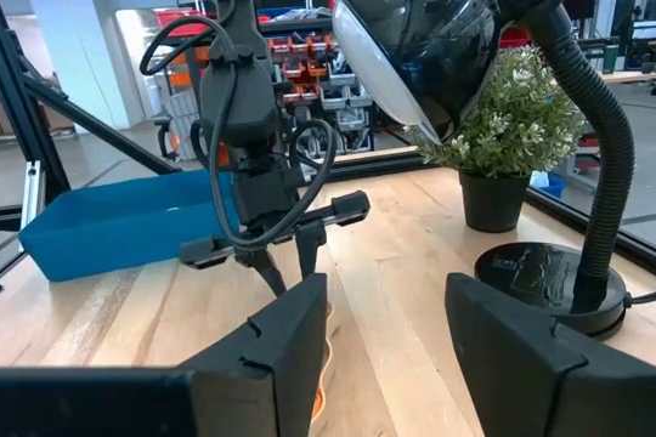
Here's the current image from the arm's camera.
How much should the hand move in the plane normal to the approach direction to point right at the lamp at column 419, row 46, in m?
The sideways and vertical offset from the gripper's axis to the lamp at column 419, row 46 is 0.030 m to the right and 0.070 m up.

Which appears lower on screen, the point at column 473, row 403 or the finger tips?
In the photo, the point at column 473, row 403 appears lower than the finger tips.

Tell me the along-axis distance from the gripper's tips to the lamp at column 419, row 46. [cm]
14.7 cm ahead.

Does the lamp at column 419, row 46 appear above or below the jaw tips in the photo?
In the photo, the lamp at column 419, row 46 is above the jaw tips.

